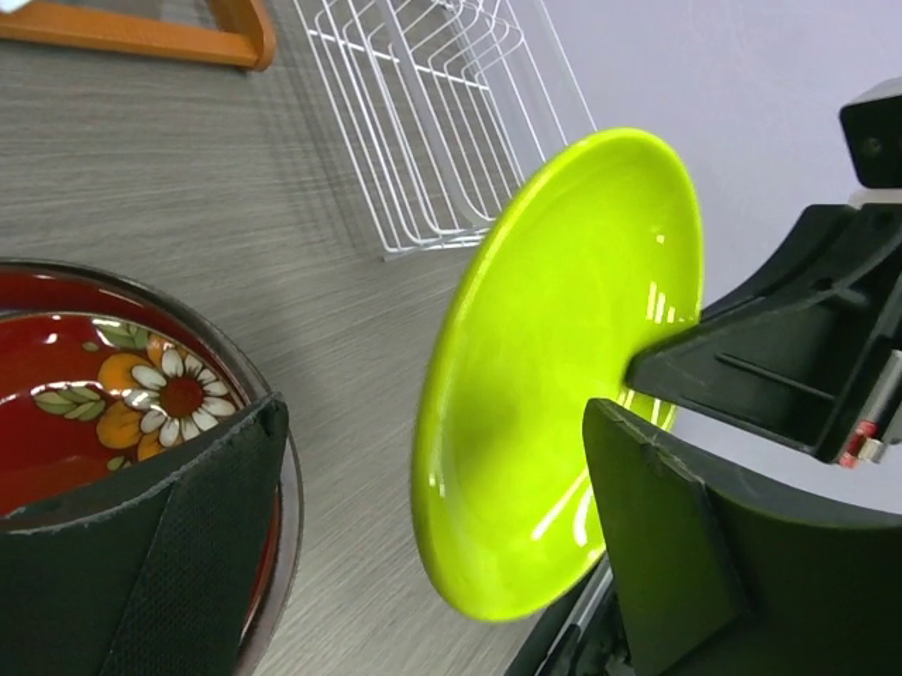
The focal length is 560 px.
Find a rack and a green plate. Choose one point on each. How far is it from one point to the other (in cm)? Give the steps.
Rack: at (455, 97), depth ≈ 62.9 cm
Green plate: at (584, 275), depth ≈ 18.2 cm
Gap in the image plane ≈ 25.9 cm
Depth gap = 62.9 - 18.2 = 44.7 cm
Straight-line distance = √(gap in the image plane² + depth gap²) = √(25.9² + 44.7²) = 51.7 cm
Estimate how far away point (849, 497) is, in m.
0.67
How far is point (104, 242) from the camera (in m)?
0.30
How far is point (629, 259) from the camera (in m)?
0.19
